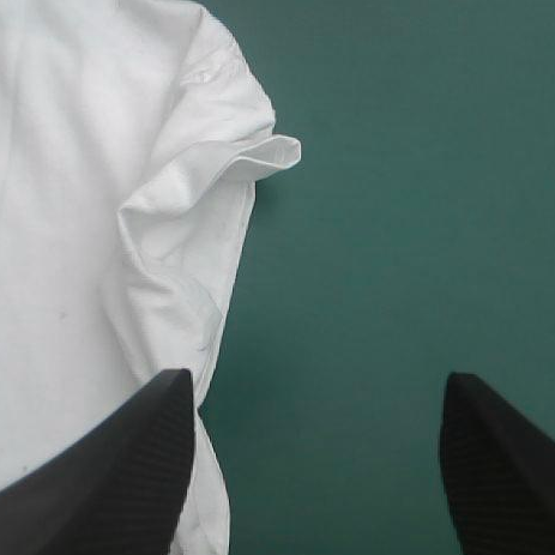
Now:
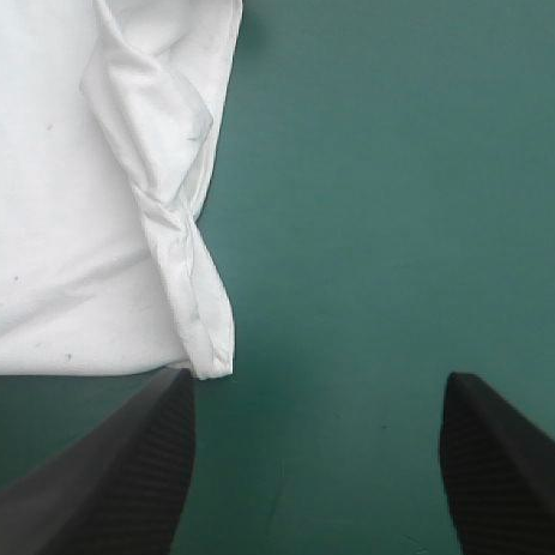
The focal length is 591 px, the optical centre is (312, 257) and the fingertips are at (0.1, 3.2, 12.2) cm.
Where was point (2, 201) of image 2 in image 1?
[15, 390]
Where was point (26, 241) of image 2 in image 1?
[36, 429]
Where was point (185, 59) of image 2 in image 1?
[197, 247]
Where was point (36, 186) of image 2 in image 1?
[48, 375]
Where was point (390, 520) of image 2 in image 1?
out of view
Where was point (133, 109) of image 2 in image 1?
[149, 331]
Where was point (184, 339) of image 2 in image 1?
[185, 548]
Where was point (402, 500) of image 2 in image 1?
out of view
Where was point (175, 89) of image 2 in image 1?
[189, 306]
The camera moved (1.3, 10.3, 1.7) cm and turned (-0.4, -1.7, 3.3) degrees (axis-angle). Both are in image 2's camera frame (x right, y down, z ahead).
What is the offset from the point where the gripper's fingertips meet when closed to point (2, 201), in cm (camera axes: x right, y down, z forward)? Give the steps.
Match in image 1: (15, 390)
Lens distortion: small
Without the rotation = (15, 390) rotated by (0.4, 1.7, -3.3) degrees = (45, 400)
Shift in y = 400 − 201 = 199 px
Pixels from centre = 400 − 257 = 143 px
Depth = (focal length × move down − pixels from centre × move ahead) / shift = (591 × 10.3 − 143 × 1.7) / 199 = (6087.3 − 243.1) / 199 = 5844.2 / 199 = 29.4 cm
Right of the camera ≈ -15.2 cm
Down from the camera ≈ -2.7 cm
From the fingertips = (right, down, depth) − fingertips = (-15.2, -2.7, 29.4) − (0.1, 3.2, 12.2) = (-15.3, -5.9, 17.2) cm
If I closed now, would that point be between the fingertips? no
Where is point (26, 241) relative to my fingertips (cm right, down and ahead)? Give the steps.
Match in image 1: (36, 429)
Lens distortion: small
Without the rotation = (36, 429) rotated by (0.4, 1.7, -3.3) degrees = (68, 437)
Shift in y = 437 − 241 = 196 px
Pixels from centre = 437 − 257 = 180 px
Depth = (focal length × move down − pixels from centre × move ahead) / shift = (591 × 10.3 − 180 × 1.7) / 196 = (6087.3 − 306) / 196 = 5781.3 / 196 = 29.5 cm
Right of the camera ≈ -14.1 cm
Down from the camera ≈ -0.8 cm
From the fingertips = (right, down, depth) − fingertips = (-14.1, -0.8, 29.5) − (0.1, 3.2, 12.2) = (-14.2, -4.0, 17.3) cm
If I closed now, would that point be between the fingertips? no
